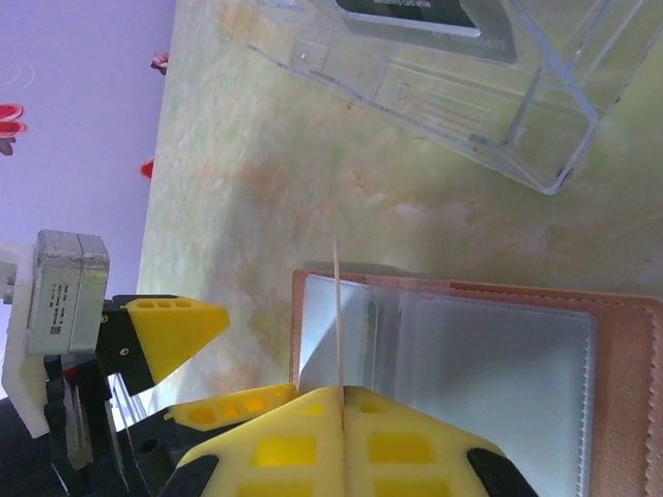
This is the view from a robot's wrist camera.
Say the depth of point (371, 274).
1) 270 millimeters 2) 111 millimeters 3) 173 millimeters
3)
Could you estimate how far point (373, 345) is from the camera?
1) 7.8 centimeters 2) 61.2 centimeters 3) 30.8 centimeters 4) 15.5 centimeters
4)
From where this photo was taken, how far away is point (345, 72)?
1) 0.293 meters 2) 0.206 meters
2)
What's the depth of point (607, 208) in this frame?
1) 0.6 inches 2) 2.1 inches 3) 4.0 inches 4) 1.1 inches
3)
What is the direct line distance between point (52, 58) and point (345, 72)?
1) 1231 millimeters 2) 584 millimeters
2)
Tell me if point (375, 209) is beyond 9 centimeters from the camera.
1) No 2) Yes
2)
